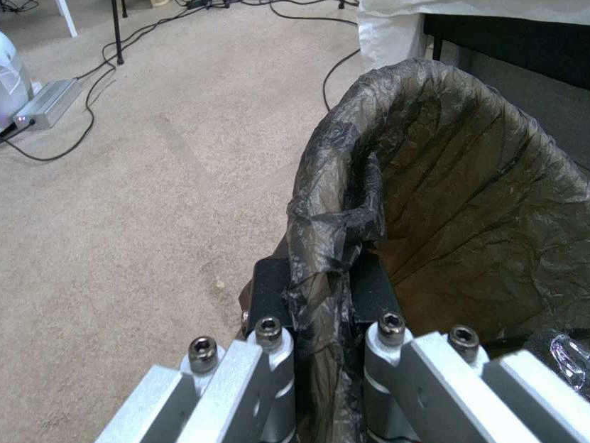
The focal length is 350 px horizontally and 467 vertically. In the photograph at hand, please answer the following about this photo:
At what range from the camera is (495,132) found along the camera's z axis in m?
0.184

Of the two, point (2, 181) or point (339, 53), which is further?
point (339, 53)

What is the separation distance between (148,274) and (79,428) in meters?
0.265

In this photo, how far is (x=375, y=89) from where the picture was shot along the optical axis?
0.154 m

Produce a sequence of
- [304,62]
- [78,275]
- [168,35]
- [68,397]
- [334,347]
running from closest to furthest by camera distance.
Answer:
[334,347] → [68,397] → [78,275] → [304,62] → [168,35]

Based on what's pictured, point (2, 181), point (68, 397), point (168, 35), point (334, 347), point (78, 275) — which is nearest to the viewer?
point (334, 347)

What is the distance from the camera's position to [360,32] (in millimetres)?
939

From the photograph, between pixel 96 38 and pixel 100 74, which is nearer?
pixel 100 74

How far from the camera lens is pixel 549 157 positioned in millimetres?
182

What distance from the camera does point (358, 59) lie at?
134.8cm

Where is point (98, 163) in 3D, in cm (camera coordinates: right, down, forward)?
(-60.7, -13.4, 104.4)

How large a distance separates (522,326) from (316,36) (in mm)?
1478

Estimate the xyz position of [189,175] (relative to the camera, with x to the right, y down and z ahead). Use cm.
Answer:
(-30.1, -9.8, 97.6)

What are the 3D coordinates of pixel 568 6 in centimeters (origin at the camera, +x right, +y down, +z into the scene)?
(51.1, -30.2, 65.5)

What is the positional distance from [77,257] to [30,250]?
0.449 feet

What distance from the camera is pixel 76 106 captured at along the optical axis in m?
1.290

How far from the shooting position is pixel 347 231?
123mm

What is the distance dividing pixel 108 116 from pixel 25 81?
0.365 m

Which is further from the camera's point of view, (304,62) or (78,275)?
(304,62)

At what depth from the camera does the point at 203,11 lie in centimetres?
186.3

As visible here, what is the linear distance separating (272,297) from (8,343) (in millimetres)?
809

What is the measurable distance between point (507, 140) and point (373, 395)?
0.458 ft

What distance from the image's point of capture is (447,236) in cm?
21.3
